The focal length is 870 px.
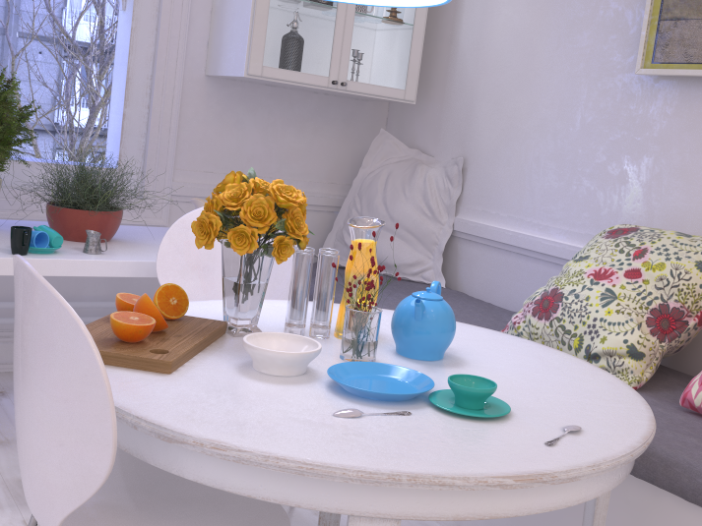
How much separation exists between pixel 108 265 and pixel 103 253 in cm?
12

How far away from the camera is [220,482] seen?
128cm

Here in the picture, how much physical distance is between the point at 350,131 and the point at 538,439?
113 inches

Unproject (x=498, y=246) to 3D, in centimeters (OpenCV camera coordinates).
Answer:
(60, -7, 350)

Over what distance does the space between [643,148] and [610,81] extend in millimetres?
295

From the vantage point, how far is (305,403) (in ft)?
4.80

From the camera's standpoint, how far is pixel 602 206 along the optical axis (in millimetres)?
3054

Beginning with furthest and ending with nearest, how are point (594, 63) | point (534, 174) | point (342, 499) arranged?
point (534, 174)
point (594, 63)
point (342, 499)

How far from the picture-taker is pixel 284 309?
2.17 m

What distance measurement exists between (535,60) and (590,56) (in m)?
0.29

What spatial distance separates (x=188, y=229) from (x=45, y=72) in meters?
4.60

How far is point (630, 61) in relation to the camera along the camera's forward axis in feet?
9.70

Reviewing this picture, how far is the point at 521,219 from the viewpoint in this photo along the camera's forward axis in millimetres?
3397

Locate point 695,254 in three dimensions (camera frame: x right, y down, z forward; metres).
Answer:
(0.99, -0.02, 2.46)

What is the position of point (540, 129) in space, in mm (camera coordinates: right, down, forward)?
(731, -518, 3324)

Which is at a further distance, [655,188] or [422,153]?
[422,153]

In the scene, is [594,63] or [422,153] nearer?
[594,63]

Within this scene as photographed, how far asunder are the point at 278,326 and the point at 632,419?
798 millimetres

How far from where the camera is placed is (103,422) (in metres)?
1.18

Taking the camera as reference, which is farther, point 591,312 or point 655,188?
point 655,188

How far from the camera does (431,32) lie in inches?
154

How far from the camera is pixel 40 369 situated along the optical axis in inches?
49.1

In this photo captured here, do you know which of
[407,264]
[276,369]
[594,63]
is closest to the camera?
[276,369]
